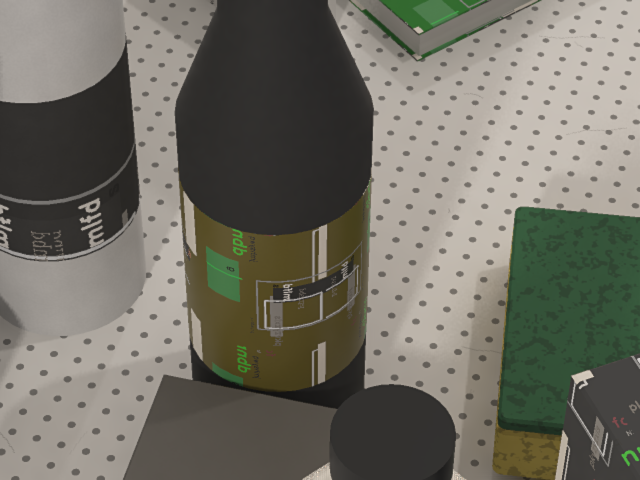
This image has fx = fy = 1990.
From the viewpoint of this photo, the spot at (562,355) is 672 millimetres away.
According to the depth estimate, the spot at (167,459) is 625 millimetres from the camera.
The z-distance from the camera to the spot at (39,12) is 612 millimetres.
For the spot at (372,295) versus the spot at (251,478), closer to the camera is the spot at (251,478).
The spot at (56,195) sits 666 millimetres from the camera.
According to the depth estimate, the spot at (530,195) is 767 millimetres from the camera.
